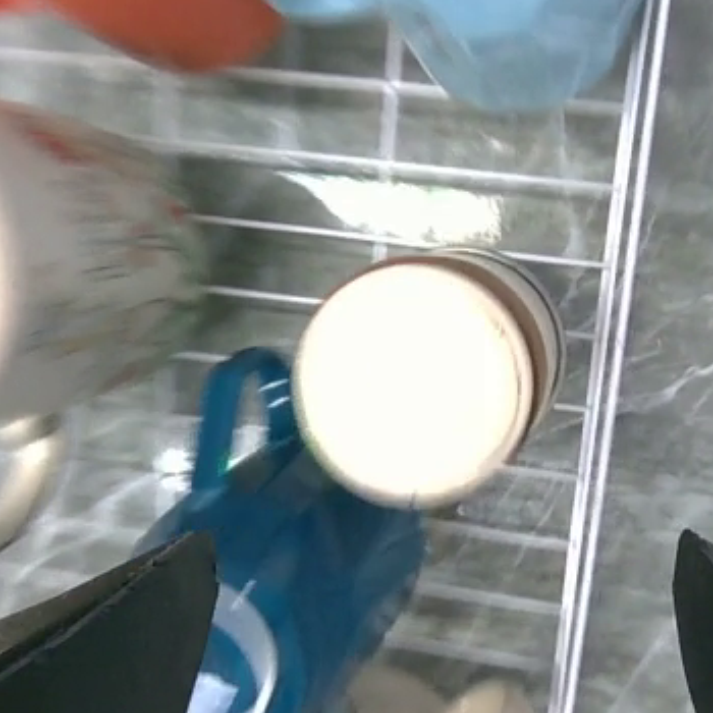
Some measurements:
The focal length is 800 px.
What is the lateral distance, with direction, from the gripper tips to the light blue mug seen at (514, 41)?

That's 0.6 inches right.

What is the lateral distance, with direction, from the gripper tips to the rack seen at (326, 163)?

That's 2.2 inches left.

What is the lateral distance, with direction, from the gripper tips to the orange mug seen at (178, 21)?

That's 3.4 inches left.

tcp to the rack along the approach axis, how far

Estimated 8.8 inches.

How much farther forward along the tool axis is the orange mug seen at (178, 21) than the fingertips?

Estimated 7.0 inches.

